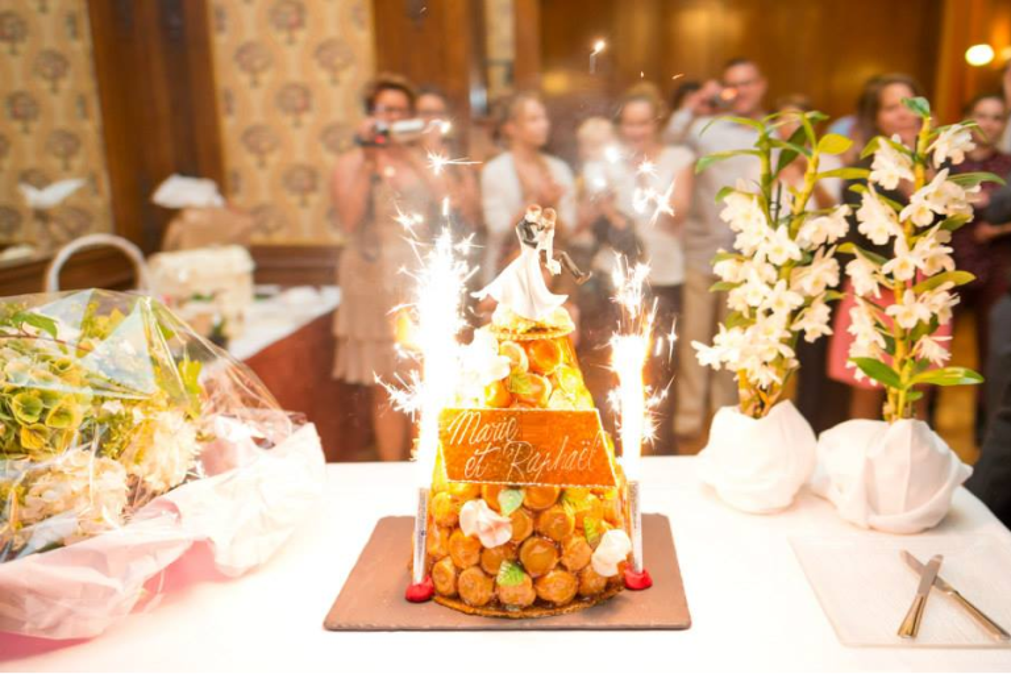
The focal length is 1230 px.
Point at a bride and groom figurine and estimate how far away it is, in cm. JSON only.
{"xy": [528, 269], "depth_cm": 143.0}
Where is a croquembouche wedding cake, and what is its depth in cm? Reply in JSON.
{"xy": [525, 460], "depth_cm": 141.1}
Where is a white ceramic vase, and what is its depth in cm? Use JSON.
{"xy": [887, 474], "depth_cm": 159.1}
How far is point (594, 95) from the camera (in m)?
1.832
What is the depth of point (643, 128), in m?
1.826
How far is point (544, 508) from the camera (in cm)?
141.6
